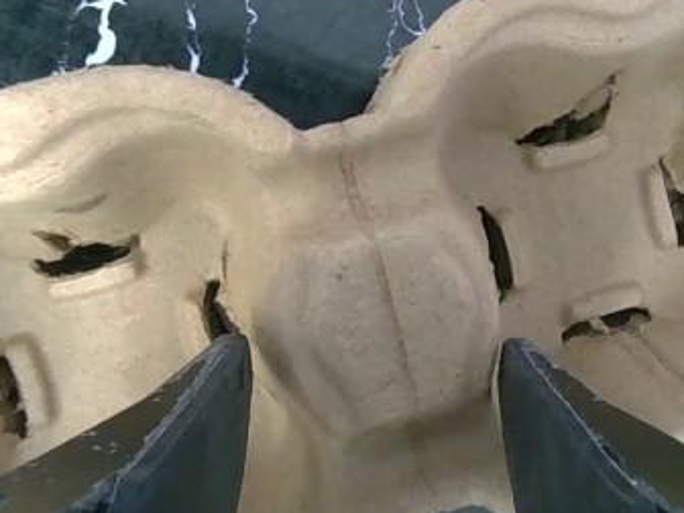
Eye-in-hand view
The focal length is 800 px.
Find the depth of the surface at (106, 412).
16.8 cm.
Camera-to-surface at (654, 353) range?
17.2 cm.
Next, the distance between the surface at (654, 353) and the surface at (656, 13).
7.4 cm.
